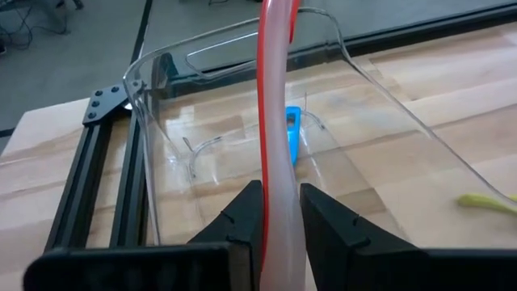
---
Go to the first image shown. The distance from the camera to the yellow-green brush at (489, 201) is 200mm.
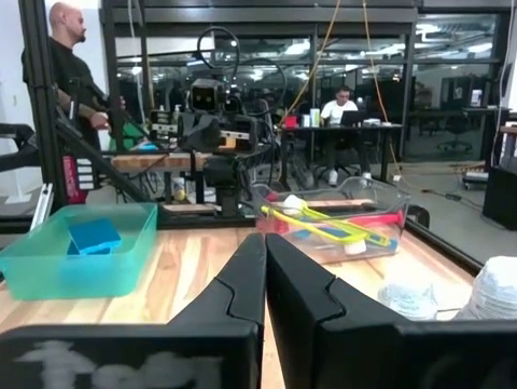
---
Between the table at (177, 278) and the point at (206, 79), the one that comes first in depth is the table at (177, 278).
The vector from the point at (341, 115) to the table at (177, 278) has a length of 3863mm.
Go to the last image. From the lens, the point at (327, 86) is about 4595mm away.
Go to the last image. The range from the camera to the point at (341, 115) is 4095mm.
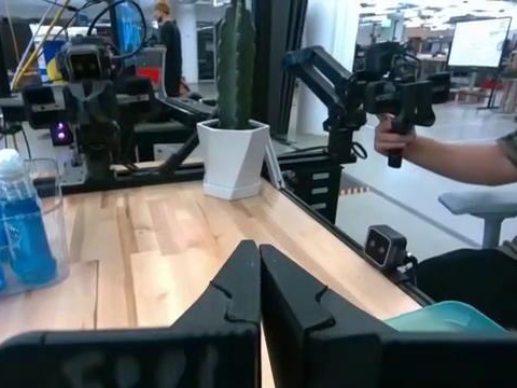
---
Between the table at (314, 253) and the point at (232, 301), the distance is 470mm.
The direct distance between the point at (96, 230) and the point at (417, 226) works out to 1963mm.
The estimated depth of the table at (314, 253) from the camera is 525mm.
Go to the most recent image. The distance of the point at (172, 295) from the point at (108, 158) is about 378mm.
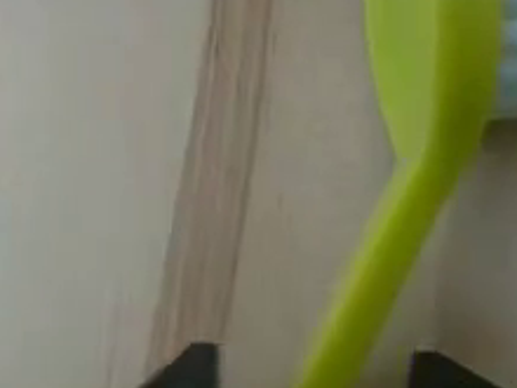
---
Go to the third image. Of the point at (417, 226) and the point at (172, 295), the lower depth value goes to the point at (172, 295).
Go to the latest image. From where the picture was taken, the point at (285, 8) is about 135mm away.
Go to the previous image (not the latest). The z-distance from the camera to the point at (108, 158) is 677mm.
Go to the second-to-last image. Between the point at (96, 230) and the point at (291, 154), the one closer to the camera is the point at (96, 230).
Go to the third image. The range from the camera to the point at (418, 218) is 2203mm.
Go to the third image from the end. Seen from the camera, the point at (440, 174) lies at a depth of 4957mm.
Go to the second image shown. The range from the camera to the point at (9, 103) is 3465mm.
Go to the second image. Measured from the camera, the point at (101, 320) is 428mm away.
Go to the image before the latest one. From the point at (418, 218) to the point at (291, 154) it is 1603mm.
